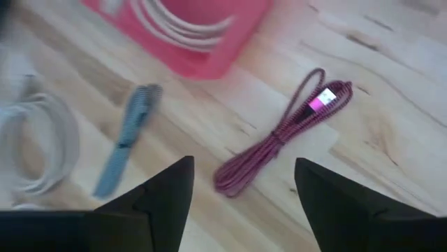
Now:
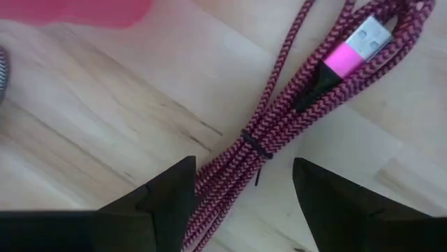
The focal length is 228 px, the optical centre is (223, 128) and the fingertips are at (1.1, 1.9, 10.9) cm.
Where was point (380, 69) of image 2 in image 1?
[333, 110]
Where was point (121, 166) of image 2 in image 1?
[207, 145]
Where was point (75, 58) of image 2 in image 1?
[192, 93]
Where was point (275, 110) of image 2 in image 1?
[286, 123]
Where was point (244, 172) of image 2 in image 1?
[270, 150]
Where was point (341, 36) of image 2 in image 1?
[316, 94]
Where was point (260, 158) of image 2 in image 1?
[278, 144]
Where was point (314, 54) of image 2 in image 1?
[305, 101]
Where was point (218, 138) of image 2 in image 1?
[254, 130]
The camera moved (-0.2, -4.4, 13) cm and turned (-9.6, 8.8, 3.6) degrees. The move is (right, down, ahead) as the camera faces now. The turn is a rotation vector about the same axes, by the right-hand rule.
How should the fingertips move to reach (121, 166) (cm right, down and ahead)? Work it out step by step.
Same point in image 1: (207, 145)
Lens distortion: small
Without the rotation = (207, 145) rotated by (9.6, -8.8, -3.6) degrees = (171, 109)
Shift in y = 109 - 166 = -57 px
Pixels from centre = 109 - 128 = -19 px
Depth = (focal length * move down - pixels from centre * move ahead) / shift = (228 * (-4.4) - (-19) * 13) / (-57) = (-1003.2 - (-247)) / (-57) = -756.2 / (-57) = 13.3 cm
Right of the camera = (x - centre x) * depth / focal length = (121 - 223) * 13.3 / 228 = -6.0 cm
Down from the camera = (y - centre y) * depth / focal length = (166 - 128) * 13.3 / 228 = 2.2 cm
Offset = (right, down, depth) - fingertips = (-6.0, 2.2, 13.3) - (1.1, 1.9, 10.9) = (-7.1, 0.3, 2.4) cm
If I closed now, would that point be between the fingertips? no
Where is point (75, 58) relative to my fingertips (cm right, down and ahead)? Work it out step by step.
Same point in image 1: (192, 93)
Lens distortion: small
Without the rotation = (192, 93) rotated by (9.6, -8.8, -3.6) degrees = (150, 54)
Shift in x = 150 - 75 = 75 px
Pixels from centre = 150 - 223 = -73 px
Depth = (focal length * move right - pixels from centre * move ahead) / shift = (228 * (-0.2) - (-73) * 13) / 75 = (-45.6 - (-949)) / 75 = 903.4 / 75 = 12.0 cm
Right of the camera = (x - centre x) * depth / focal length = (75 - 223) * 12.0 / 228 = -7.8 cm
Down from the camera = (y - centre y) * depth / focal length = (58 - 128) * 12.0 / 228 = -3.7 cm
Offset = (right, down, depth) - fingertips = (-7.8, -3.7, 12.0) - (1.1, 1.9, 10.9) = (-8.9, -5.6, 1.1) cm
If I closed now, would that point be between the fingertips? no
